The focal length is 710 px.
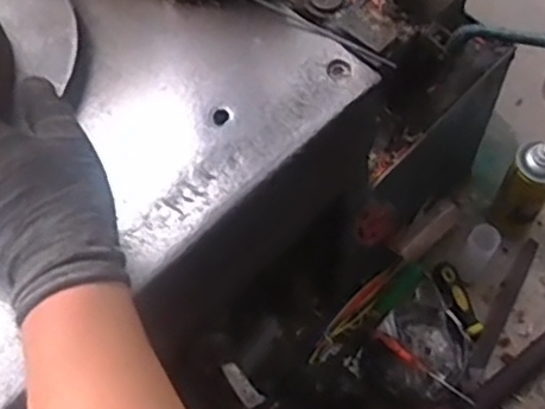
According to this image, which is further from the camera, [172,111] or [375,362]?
[375,362]

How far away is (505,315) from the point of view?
91.3 cm

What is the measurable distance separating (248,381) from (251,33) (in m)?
0.42

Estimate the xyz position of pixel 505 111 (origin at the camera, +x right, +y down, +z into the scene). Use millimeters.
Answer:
(363, -146, 1083)

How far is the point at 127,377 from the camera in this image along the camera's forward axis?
0.36 m

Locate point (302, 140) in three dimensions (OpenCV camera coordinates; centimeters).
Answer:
(2.3, -4.7, 53.6)

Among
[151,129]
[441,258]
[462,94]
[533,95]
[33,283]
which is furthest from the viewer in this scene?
[533,95]

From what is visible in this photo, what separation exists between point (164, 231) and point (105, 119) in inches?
4.22

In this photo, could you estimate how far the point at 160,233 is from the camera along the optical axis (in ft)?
1.65

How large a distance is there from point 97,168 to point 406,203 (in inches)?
24.61

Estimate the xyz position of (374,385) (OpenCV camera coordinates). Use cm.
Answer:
(12.2, 21.6, 82.9)

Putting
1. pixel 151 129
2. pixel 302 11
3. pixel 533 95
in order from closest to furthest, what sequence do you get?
pixel 151 129 → pixel 302 11 → pixel 533 95

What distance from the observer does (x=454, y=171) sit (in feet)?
3.25

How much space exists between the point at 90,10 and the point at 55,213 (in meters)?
0.26

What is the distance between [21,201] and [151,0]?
10.80 inches

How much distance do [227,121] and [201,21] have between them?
10.8cm

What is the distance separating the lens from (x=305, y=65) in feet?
1.89

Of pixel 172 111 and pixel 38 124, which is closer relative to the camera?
pixel 38 124

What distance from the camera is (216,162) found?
1.739 feet

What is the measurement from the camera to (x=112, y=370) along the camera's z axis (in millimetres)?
358

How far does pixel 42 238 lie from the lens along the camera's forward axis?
39.7 centimetres

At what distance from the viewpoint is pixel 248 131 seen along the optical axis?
544 millimetres

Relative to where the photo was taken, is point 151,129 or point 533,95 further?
point 533,95
